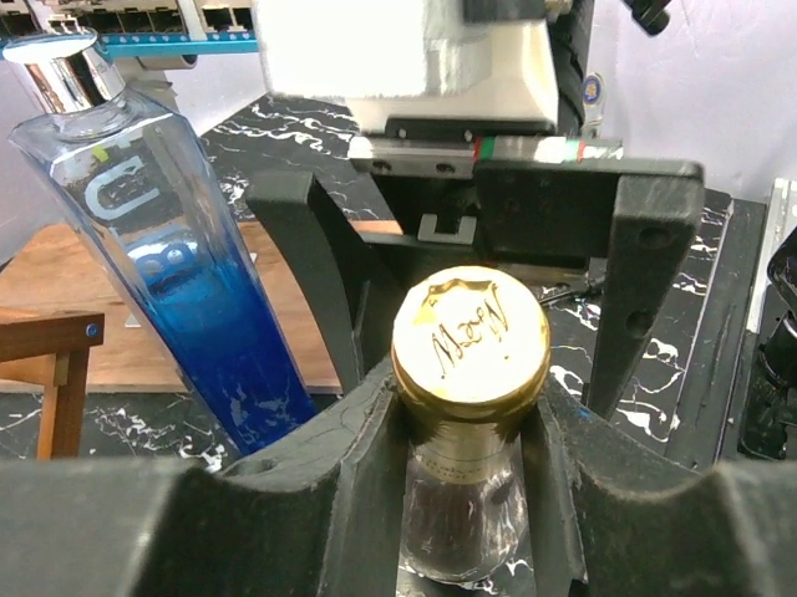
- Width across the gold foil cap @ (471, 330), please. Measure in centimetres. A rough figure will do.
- 3 centimetres
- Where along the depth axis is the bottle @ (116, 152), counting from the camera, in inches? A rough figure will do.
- 9 inches
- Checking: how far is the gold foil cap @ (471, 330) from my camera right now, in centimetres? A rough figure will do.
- 10 centimetres
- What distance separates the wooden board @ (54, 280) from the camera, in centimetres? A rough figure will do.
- 55 centimetres
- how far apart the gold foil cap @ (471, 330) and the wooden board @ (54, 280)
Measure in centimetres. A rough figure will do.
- 62 centimetres
